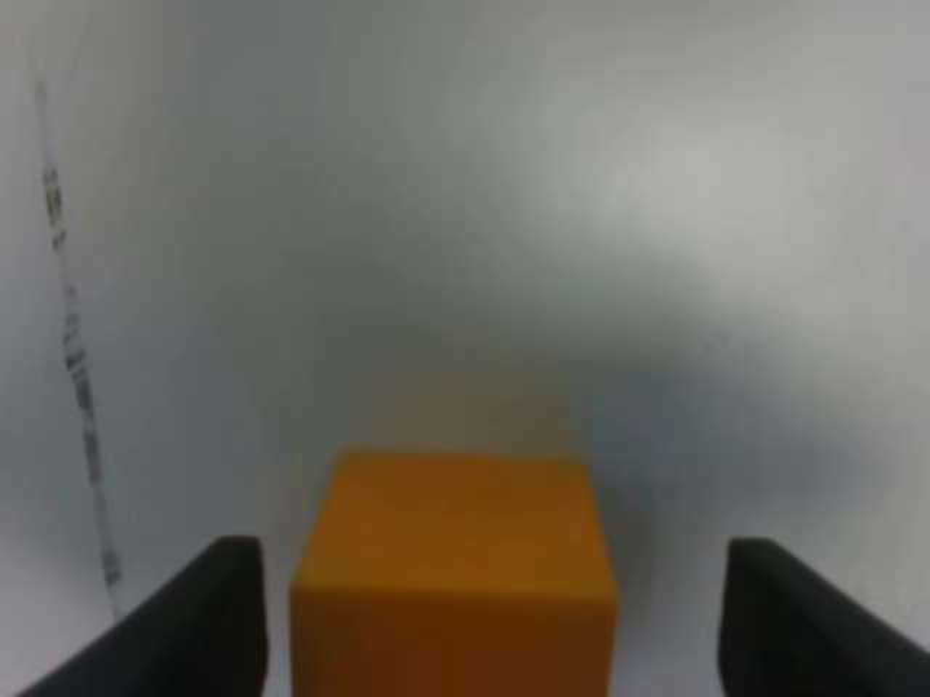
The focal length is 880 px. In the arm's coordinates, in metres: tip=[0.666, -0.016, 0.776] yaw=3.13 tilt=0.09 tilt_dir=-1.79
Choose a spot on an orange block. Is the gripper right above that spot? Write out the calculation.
Orange block: at (454, 574)
Spot straight below the gripper: (497, 569)
Gap right in the picture ~ -0.006 m
Gap up in the picture ~ 0.011 m
Picture right, in the arm's axes = (cos(yaw), sin(yaw)) = (cos(3.13), sin(3.13)) = (-1.000, 0.012)
Picture up, in the arm's axes = (-sin(yaw), cos(yaw)) = (-0.012, -1.000)
Move = gap right * picture right + gap up * picture up = -0.006 * (-1.000, 0.012) + 0.011 * (-0.012, -1.000) = (0.006, -0.011) m
New position = tip + move = (0.666, -0.016) + (0.006, -0.011) = (0.672, -0.027) m
Length of the move = sqrt(0.006**2 + (-0.011)**2) = 0.013 m
Lined up (within 0.02 m)? 0.013 < 0.02, so yes
